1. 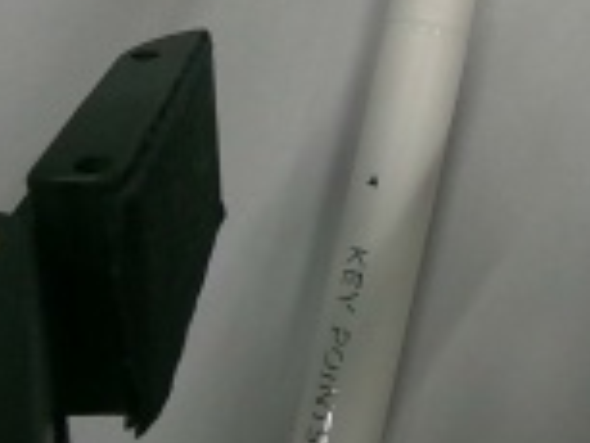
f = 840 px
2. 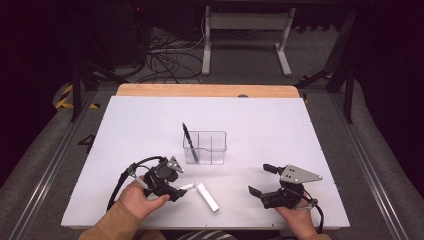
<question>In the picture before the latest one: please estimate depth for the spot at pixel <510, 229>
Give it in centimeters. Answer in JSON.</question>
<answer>{"result_cm": 13.3}</answer>
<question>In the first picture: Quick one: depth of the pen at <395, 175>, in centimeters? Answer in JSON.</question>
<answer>{"result_cm": 12.2}</answer>
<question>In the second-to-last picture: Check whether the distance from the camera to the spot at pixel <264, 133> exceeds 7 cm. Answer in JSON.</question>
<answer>{"result": true}</answer>
